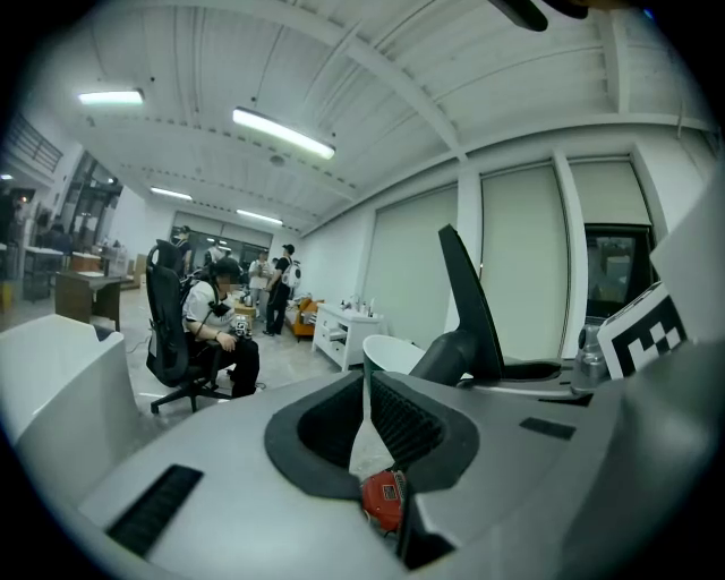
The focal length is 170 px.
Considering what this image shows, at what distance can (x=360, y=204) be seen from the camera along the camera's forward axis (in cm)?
315.4

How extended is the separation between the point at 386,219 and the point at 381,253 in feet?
1.952

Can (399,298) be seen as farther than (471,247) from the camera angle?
Yes

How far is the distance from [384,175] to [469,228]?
1.669 metres

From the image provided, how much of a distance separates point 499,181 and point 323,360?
310.1 centimetres

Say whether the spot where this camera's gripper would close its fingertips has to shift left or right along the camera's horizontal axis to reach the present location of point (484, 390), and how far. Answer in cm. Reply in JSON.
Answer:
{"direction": "right", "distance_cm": 7.8}

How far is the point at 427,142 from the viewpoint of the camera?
5.297 ft

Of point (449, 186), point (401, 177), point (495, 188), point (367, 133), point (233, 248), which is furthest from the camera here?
point (233, 248)

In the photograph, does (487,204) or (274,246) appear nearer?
(487,204)

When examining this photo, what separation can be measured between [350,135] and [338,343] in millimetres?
2580

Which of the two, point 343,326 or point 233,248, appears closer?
point 343,326

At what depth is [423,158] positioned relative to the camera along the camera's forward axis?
180.5cm

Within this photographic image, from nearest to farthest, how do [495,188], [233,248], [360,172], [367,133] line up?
[495,188], [367,133], [360,172], [233,248]

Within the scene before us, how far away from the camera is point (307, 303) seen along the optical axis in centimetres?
389.6

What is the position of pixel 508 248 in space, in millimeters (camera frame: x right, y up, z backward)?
(1306, 347, -1282)

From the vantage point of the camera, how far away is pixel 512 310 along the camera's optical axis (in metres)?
1.197

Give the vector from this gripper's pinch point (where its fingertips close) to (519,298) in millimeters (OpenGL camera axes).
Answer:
(1301, -49, -1055)

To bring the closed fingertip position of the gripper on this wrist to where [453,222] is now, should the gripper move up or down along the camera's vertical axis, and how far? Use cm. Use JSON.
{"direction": "up", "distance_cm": 79.2}

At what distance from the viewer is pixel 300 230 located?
5.158 m

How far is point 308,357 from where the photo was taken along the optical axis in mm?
2310

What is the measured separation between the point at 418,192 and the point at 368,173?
86.9 cm

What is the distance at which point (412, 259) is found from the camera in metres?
2.173

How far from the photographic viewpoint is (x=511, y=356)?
1.136 m

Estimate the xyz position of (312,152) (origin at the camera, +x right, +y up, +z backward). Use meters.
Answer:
(-0.763, 1.933, -2.035)

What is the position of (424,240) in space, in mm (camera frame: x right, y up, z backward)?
(753, 586, -2084)

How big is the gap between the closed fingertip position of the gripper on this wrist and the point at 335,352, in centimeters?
210.3

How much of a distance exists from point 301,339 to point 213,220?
4.547 metres
